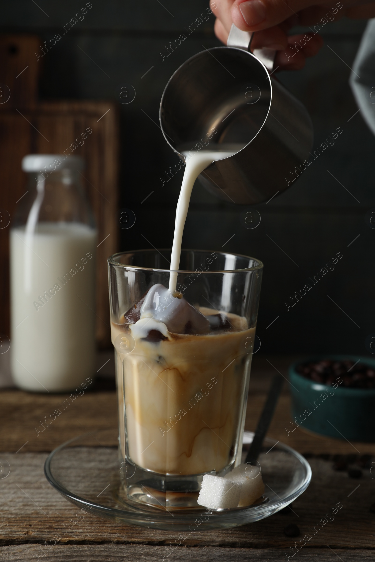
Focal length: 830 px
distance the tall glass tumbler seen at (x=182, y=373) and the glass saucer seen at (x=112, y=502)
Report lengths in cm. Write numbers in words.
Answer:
eight centimetres
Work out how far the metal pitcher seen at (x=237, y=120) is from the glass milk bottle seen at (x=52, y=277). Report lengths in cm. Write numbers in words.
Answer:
nineteen centimetres
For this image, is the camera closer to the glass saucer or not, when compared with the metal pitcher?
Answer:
yes
